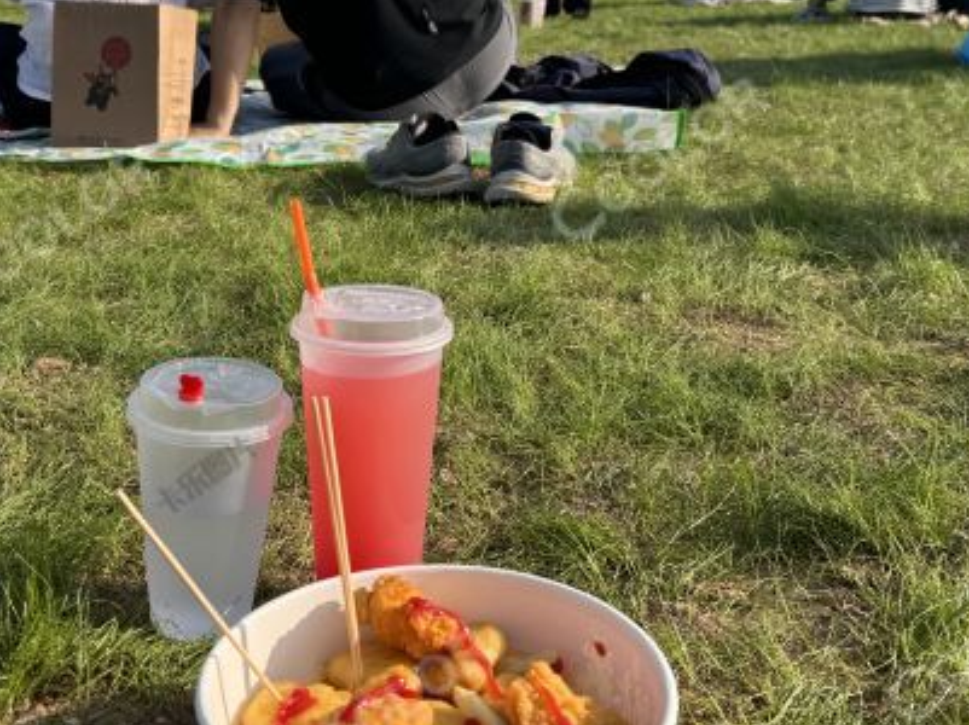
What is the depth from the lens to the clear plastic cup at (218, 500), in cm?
127.3
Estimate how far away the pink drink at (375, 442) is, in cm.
129.7
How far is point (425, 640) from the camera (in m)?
1.08
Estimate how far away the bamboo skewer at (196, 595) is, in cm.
102.8
